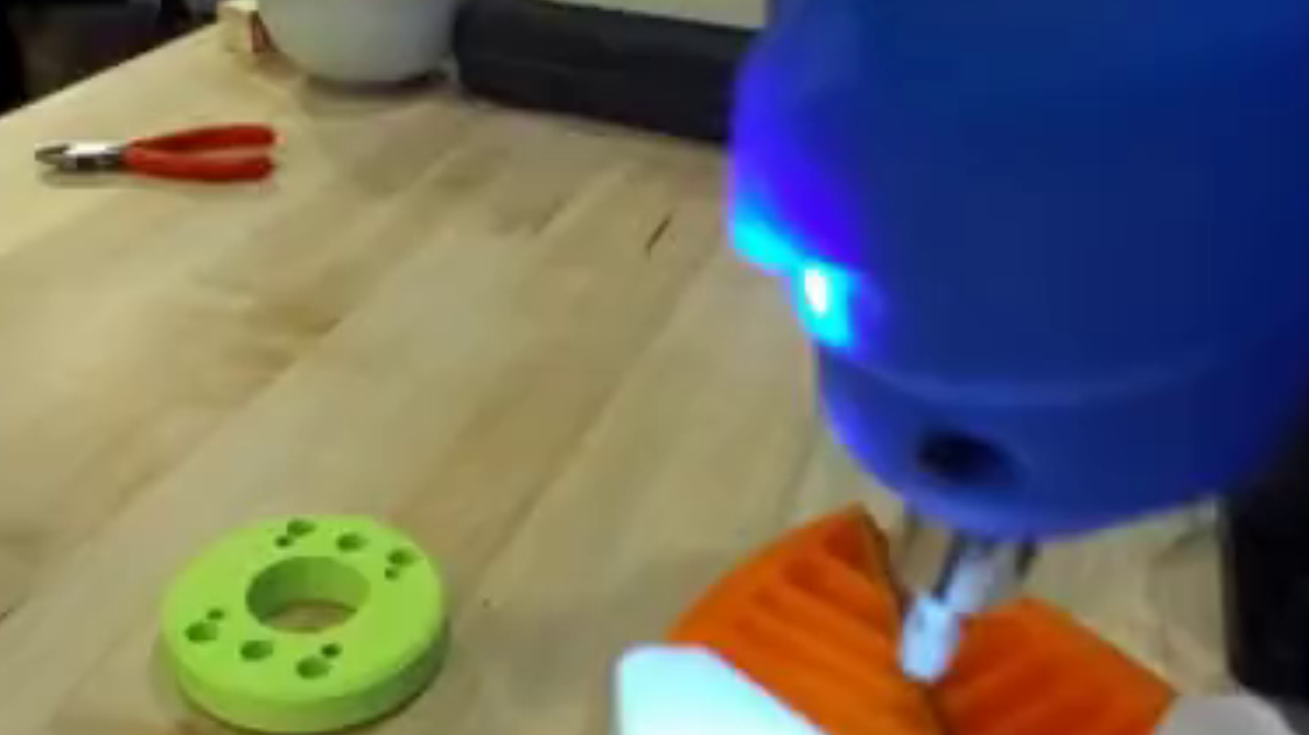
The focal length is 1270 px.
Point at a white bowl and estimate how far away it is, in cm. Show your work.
Position in the image: (362, 36)
Opposite edges: (260, 8), (456, 8)
Size in pixels = 456 − 260 = 196 px
Physical size ≈ 12.5 cm
Depth = focal length × physical size ÷ size in pixels = 1270 × 12.5 ÷ 196 = 81.0 cm
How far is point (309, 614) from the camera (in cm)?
41.8
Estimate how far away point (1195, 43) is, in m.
0.06
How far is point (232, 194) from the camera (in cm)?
70.7
